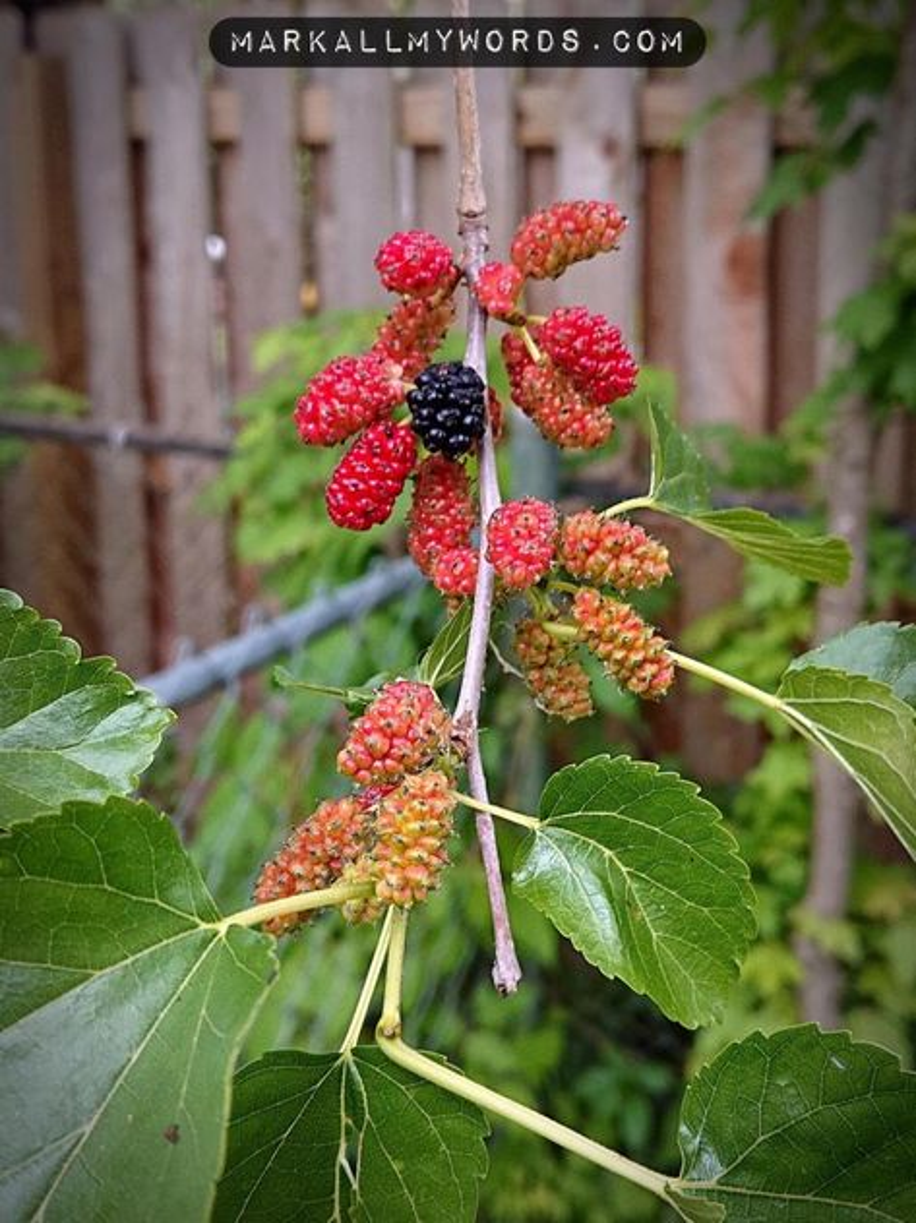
Input: What is the real-world size of the red mulberry located at (370, 477) at its longest? Reply in plain English.
Output: close to 18 mm
Input: I'd like the real length of the pink unripe mulberry located at (314, 858), please. Reply in plain English.
Output: Probably 22 mm.
Input: How far into the scene is the pink unripe mulberry located at (314, 858), counting from the camera? Reply in plain English.
Output: It's about 290 mm away.
Input: What's the as-the-crow-flies distance from the red mulberry located at (370, 477) to the black ripe mulberry located at (448, 409)? Reply in plain English.
Output: Just about 21 mm.
